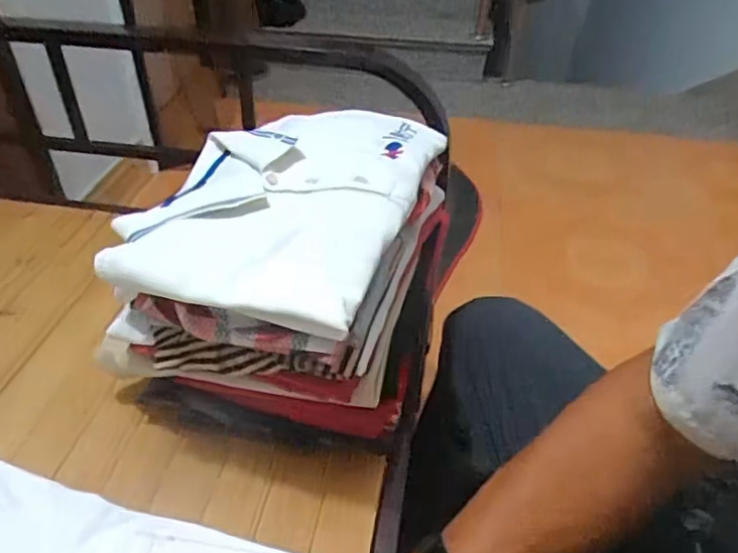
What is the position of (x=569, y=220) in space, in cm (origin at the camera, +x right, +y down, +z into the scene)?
(53.8, -15.2, 157.4)

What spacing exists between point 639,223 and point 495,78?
86.9 centimetres

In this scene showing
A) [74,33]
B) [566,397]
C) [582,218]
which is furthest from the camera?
[582,218]

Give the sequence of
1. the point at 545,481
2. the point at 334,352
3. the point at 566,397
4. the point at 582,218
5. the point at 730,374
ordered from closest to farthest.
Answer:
the point at 730,374, the point at 545,481, the point at 334,352, the point at 566,397, the point at 582,218

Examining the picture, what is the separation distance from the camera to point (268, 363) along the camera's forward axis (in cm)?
45.6

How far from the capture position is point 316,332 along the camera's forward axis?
16.48 inches

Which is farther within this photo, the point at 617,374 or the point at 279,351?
the point at 279,351

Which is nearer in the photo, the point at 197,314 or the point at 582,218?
the point at 197,314

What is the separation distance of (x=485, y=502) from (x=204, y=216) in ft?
1.021

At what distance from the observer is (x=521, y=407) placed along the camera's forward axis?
575 millimetres

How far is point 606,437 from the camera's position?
1.207 feet

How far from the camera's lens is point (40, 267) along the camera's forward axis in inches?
30.52

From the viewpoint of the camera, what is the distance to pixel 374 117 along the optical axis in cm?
59.9

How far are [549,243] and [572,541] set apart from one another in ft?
4.061

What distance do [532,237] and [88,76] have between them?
113.4 centimetres

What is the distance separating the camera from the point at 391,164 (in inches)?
20.58

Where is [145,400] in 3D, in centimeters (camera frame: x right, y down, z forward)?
(-21.7, 12.0, 56.6)

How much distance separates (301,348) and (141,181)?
1.050 m

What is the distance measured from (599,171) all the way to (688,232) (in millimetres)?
298

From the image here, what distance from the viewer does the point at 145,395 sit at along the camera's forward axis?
1.859 ft

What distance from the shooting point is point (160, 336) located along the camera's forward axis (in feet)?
1.620

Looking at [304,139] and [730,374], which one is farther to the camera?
[304,139]

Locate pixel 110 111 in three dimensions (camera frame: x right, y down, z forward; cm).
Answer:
(-61.8, -39.5, 138.7)
